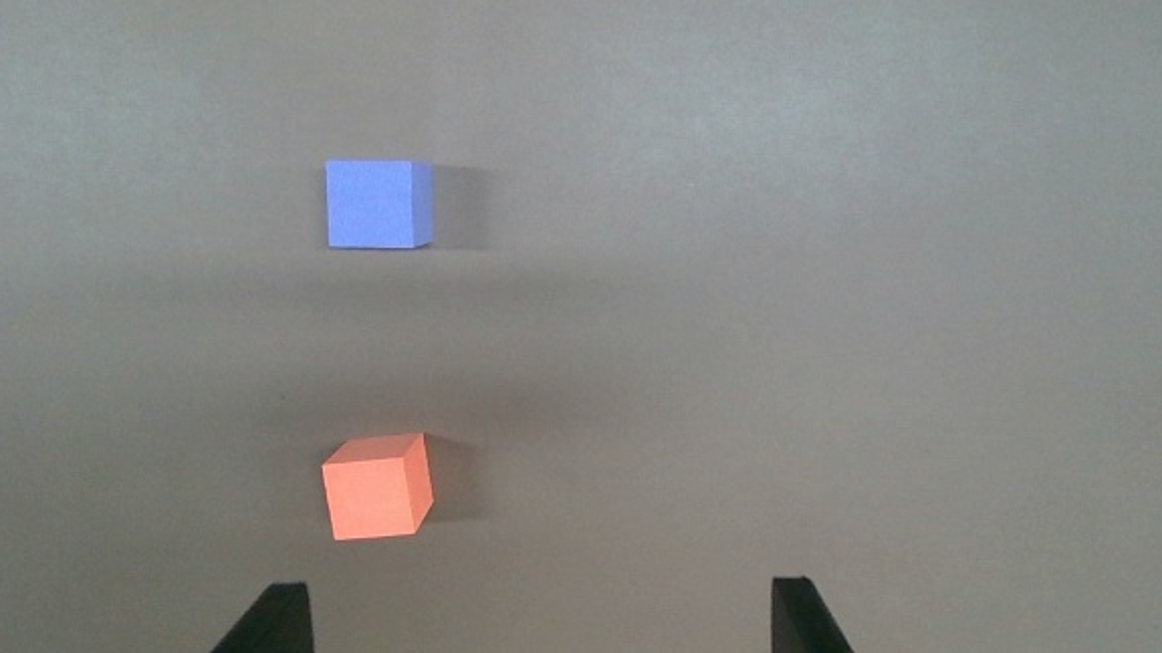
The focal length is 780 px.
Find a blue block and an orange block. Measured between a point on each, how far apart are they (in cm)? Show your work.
Blue block: at (380, 200), depth ≈ 53.5 cm
Orange block: at (376, 476), depth ≈ 57.5 cm
Gap across the image ≈ 19.9 cm
Depth gap = 57.5 − 53.5 = 4.0 cm
Distance = √(gap across the image² + depth gap²) = √(19.9² + 4.0²) = 20.3 cm
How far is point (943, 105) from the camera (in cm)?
57.0
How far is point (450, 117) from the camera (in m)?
0.58
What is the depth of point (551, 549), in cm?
64.4
